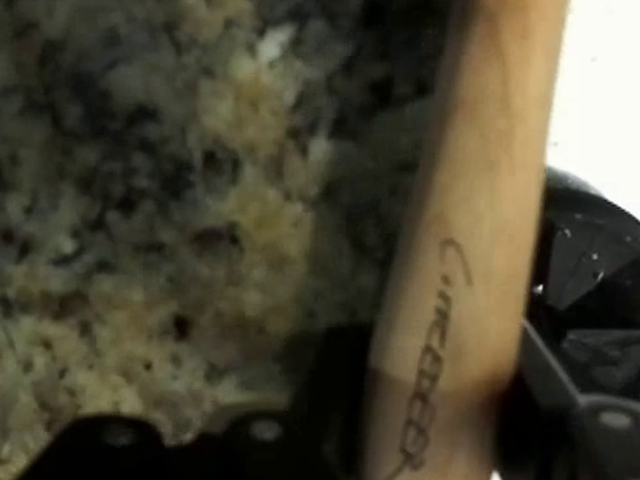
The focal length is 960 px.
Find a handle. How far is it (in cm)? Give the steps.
Position in the image: (456, 294)
Edges: (418, 179), (540, 205)
Size in pixels = sqrt((540 - 418)^2 + (205 - 179)^2) = 125 px
Real size: about 1.8 cm
Depth = focal length * real size / size in pixels = 960 * 1.8 / 125 = 13.8 cm
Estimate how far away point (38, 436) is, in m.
0.177
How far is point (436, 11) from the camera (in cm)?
14.6
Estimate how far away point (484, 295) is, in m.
0.138
